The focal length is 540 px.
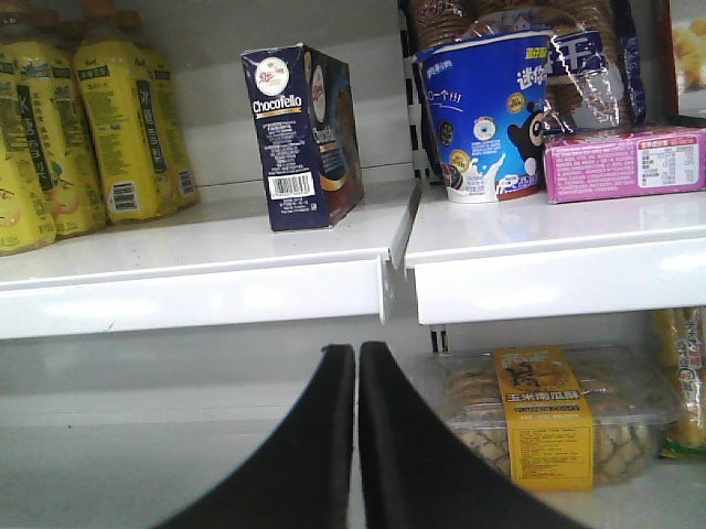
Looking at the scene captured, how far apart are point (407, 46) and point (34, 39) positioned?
13.93 inches

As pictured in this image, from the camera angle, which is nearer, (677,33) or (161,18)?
(677,33)

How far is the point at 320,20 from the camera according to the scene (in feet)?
1.933

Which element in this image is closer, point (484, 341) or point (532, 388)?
point (532, 388)

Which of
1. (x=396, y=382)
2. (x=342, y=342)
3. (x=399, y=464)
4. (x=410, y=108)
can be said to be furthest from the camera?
(x=342, y=342)

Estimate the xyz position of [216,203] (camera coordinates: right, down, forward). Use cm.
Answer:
(-15.8, -5.4, 62.4)

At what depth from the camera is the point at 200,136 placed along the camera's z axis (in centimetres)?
64.6

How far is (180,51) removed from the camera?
24.49 inches

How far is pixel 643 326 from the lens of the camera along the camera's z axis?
0.602m

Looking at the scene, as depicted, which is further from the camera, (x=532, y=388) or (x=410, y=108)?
(x=410, y=108)

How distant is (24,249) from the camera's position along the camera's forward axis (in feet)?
1.453

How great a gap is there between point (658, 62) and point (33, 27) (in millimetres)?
576

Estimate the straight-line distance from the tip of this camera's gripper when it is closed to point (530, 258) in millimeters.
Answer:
151

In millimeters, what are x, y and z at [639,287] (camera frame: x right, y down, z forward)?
(122, 16, 237)

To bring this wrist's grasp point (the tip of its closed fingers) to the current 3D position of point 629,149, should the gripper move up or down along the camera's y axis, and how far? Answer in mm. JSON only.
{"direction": "up", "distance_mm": 89}

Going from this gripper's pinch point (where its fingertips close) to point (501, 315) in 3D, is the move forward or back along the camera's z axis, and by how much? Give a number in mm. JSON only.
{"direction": "forward", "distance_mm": 127}

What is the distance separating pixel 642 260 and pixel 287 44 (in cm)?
47.7

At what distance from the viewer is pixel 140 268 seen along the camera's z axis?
32.4cm

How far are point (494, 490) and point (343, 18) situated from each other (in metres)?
0.589

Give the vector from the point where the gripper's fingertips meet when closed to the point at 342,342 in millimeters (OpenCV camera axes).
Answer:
(-16, 86, 563)

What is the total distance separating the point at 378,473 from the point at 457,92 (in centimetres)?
32.7

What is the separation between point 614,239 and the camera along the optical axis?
24.5 cm

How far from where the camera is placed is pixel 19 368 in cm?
78.8

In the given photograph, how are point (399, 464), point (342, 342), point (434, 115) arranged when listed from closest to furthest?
1. point (399, 464)
2. point (434, 115)
3. point (342, 342)

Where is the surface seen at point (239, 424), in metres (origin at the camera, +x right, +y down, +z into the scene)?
(-0.153, 0.232, 0.725)

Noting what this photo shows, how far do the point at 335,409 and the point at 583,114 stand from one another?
1.495ft

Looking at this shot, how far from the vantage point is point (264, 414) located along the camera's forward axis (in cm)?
72.7
